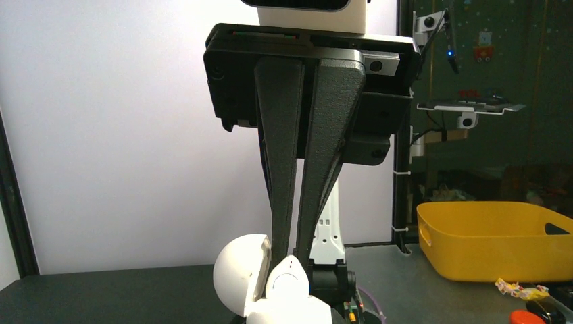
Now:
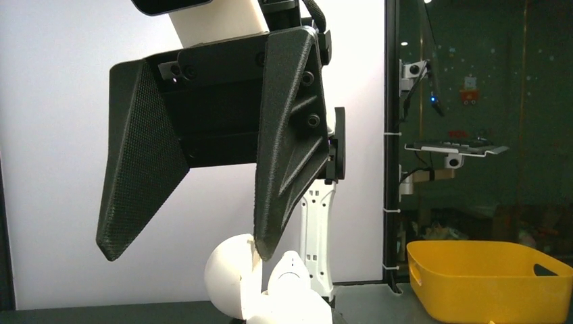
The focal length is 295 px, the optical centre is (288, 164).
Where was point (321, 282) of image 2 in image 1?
[336, 245]
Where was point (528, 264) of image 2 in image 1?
[539, 224]
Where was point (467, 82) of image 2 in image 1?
[481, 37]
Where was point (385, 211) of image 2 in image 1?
[395, 173]
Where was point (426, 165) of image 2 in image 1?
[437, 126]
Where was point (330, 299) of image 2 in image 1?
[344, 261]
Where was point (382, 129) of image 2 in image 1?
hidden
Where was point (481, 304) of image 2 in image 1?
[491, 262]
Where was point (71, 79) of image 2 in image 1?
[66, 43]
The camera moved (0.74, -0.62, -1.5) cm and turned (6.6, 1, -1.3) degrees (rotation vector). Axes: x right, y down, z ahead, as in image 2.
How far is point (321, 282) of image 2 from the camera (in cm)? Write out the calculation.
In image 1: (336, 245)
Lens distortion: small
Corrected for the turn = (336, 245) rotated by (-6.6, -1, 1.3) degrees = (330, 284)
Disparity in x = 330 - 321 = 9 px, too small to triangulate
Depth by eye: about 46.3 cm
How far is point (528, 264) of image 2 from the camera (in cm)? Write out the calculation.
In image 1: (539, 224)
Lens distortion: small
Corrected for the turn = (539, 224) rotated by (-6.6, -1, 1.3) degrees = (536, 265)
Disparity in x = 536 - 528 = 8 px, too small to triangulate
Depth by eye: about 72.9 cm
